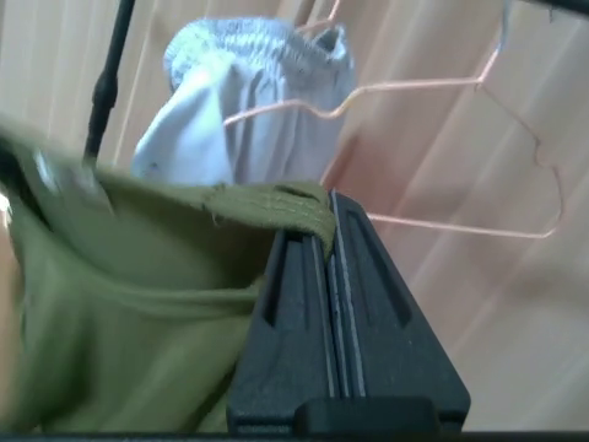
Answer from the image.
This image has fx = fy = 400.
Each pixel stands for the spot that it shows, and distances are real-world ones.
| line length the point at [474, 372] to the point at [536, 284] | 15 cm |
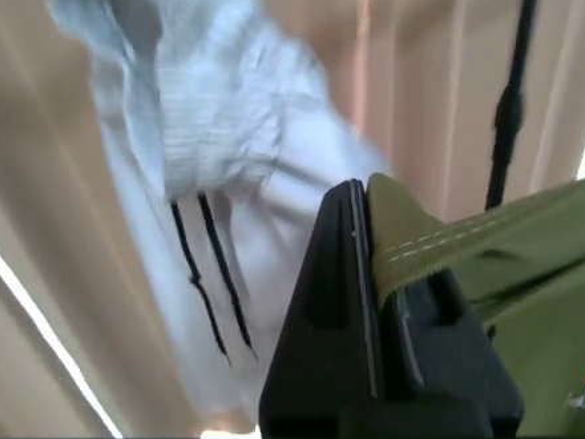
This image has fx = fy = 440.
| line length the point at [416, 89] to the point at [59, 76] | 48 cm |
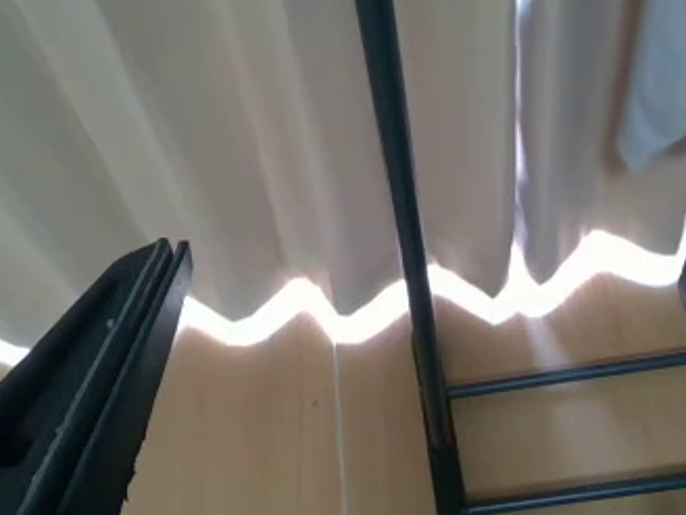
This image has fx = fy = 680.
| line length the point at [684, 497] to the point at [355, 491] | 39 cm |
